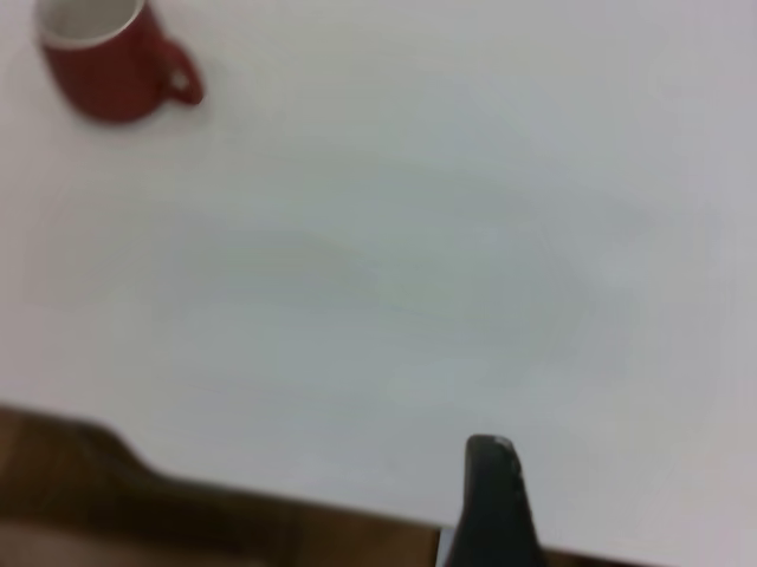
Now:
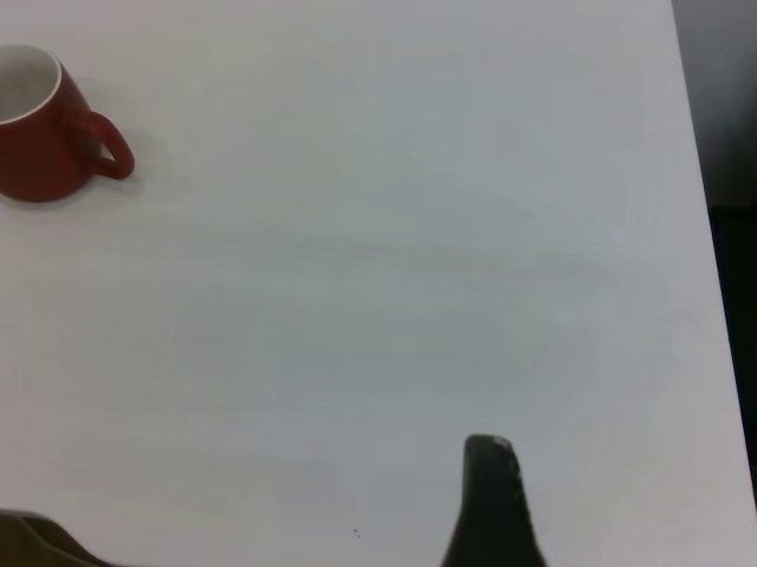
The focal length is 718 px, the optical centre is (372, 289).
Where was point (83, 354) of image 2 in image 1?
[148, 274]
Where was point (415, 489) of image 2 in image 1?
[451, 431]
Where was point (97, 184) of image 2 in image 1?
[169, 109]
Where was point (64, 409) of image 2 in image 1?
[128, 324]
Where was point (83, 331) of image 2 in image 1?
[149, 252]
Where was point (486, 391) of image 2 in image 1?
[529, 345]
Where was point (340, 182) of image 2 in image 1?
[403, 125]
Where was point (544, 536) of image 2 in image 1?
[571, 488]
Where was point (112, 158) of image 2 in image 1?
[184, 84]
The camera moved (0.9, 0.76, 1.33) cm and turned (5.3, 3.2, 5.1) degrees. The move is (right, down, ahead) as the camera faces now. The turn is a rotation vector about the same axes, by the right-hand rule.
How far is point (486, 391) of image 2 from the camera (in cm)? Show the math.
In image 1: (529, 345)
Lens distortion: small
Corrected for the turn = (529, 345) rotated by (-5.3, -3.2, -5.1) degrees = (496, 399)
Shift in x = 496 − 486 = 10 px
Pixels from centre = 496 − 372 = 124 px
Depth = (focal length × move right − pixels from centre × move ahead) / shift = (718 × 0.9 − 124 × 1.33) / 10 = (646.2 − 164.92) / 10 = 481.28 / 10 = 48.1 cm
